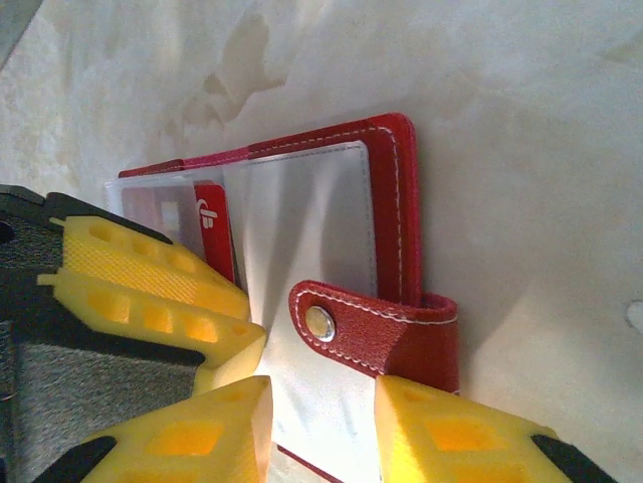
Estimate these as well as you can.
Along the gripper frame's vertical axis, how far is the card holder seen at (325, 213) from where the gripper points? Measure in m. Roughly is fine. up by 0.03 m
Where does the stitching seen at (394, 317) sit, left or right, with respect to the gripper? right
In the wrist image, what vertical offset does the stitching seen at (394, 317) have from the end effector's pointing axis? Measure in m. Roughly is fine. up by 0.02 m
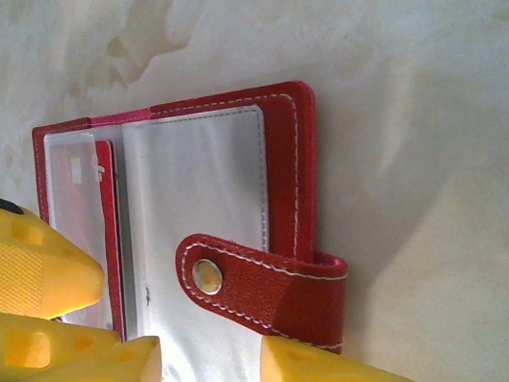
Along the gripper frame's vertical axis, how far is the stitching seen at (243, 258) from where the gripper points? Measure in m. Roughly is fine. up by 0.02 m
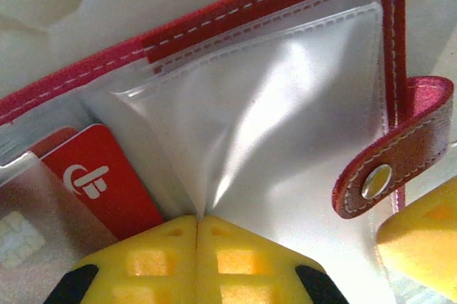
Along the gripper frame's vertical axis, how far is the red credit card seen at (90, 163) from where the gripper points? Measure in m. Roughly is fine. up by 0.03 m
